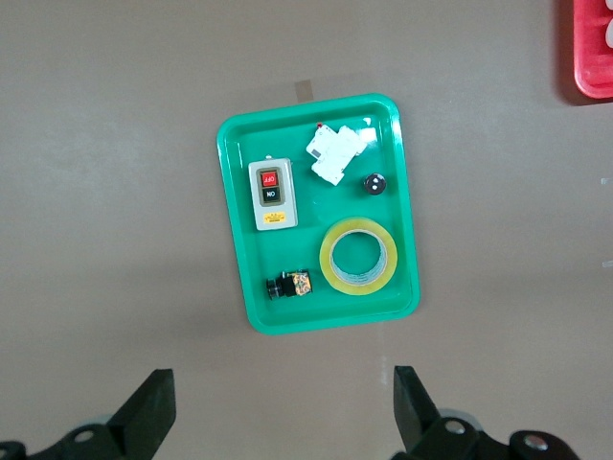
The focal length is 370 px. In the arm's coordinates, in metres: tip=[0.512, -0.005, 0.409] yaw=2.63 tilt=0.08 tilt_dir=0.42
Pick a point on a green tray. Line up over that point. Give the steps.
Green tray: at (235, 192)
Going straight down, the gripper lands at: (316, 232)
Gap right in the picture ≈ -0.116 m
Gap up in the picture ≈ 0.066 m
Picture right, in the arm's axes = (cos(yaw), sin(yaw)) = (cos(2.63), sin(2.63)) = (-0.872, 0.490)
Picture up, in the arm's axes = (-sin(yaw), cos(yaw)) = (-0.490, -0.872)
Move = gap right × picture right + gap up × picture up = -0.116 × (-0.872, 0.490) + 0.066 × (-0.490, -0.872) = (0.069, -0.114) m
New position = tip + move = (0.512, -0.005) + (0.069, -0.114) = (0.581, -0.119) m
Length of the move = √(0.069² + (-0.114)²) = 0.133 m
Lined up already (within 0.02 m)? 0.133 ≥ 0.02, so no
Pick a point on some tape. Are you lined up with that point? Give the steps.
Tape: at (358, 256)
Going straight down, the gripper lands at: (316, 232)
Gap right in the picture ≈ 0.065 m
Gap up in the picture ≈ -0.037 m
Picture right, in the arm's axes = (cos(yaw), sin(yaw)) = (cos(2.63), sin(2.63)) = (-0.872, 0.490)
Picture up, in the arm's axes = (-sin(yaw), cos(yaw)) = (-0.490, -0.872)
Move = gap right × picture right + gap up × picture up = 0.065 × (-0.872, 0.490) + (-0.037) × (-0.490, -0.872) = (-0.039, 0.064) m
New position = tip + move = (0.512, -0.005) + (-0.039, 0.064) = (0.473, 0.059) m
Length of the move = √((-0.039)² + 0.064²) = 0.075 m
Lined up (within 0.02 m)? 0.075 ≥ 0.02, so no
